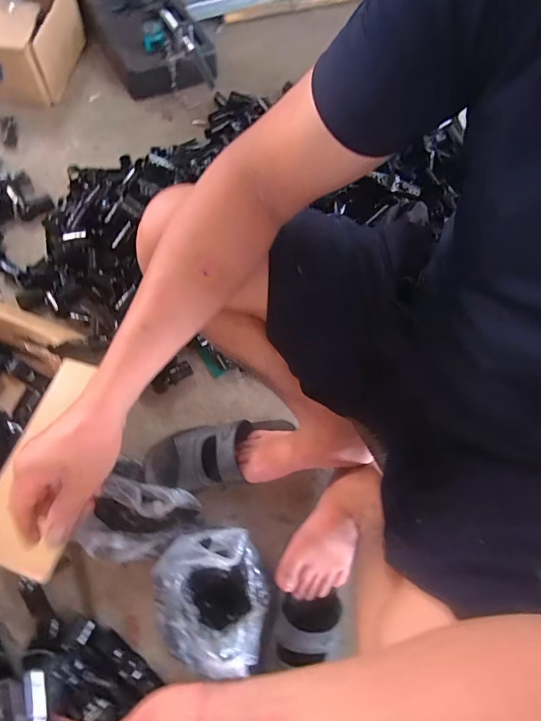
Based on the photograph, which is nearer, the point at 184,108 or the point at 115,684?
the point at 115,684

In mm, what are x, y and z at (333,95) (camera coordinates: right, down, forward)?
(40, -181, 298)

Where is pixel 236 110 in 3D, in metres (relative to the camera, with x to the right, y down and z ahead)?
(-0.094, -0.611, 1.030)

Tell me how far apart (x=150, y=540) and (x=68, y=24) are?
121.7 centimetres

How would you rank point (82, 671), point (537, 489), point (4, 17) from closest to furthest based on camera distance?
point (537, 489) → point (82, 671) → point (4, 17)

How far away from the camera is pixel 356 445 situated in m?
0.62

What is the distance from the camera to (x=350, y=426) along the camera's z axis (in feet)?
2.02

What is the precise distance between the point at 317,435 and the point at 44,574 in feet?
1.36

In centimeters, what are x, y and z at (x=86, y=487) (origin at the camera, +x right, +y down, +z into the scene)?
(-16.4, 11.4, 33.0)

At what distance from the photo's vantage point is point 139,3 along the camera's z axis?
1114 millimetres

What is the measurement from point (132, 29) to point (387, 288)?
1154mm

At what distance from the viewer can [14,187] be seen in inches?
34.61

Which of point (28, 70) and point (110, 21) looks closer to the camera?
point (28, 70)

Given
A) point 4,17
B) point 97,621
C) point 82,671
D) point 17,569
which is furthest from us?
point 4,17

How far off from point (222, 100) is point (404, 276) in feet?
2.90

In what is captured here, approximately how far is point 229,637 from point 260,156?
1.962ft

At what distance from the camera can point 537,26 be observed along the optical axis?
21.3 cm

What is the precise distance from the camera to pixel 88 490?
331mm

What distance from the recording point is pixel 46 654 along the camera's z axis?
1.667 ft

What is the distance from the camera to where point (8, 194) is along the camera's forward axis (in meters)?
0.86

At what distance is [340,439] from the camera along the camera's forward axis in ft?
2.02

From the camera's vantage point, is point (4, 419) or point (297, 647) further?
point (4, 419)
